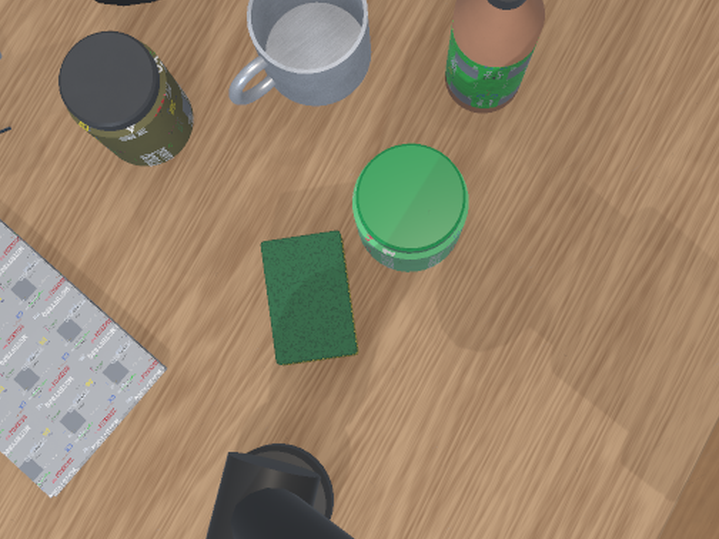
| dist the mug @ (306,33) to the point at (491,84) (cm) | 17.4 |
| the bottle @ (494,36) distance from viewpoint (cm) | 64.7 |
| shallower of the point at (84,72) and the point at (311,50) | point at (84,72) |
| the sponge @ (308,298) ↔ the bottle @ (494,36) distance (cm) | 24.1 |
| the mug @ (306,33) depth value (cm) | 80.8 |
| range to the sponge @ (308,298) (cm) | 75.5 |
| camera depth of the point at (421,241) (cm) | 68.3 |
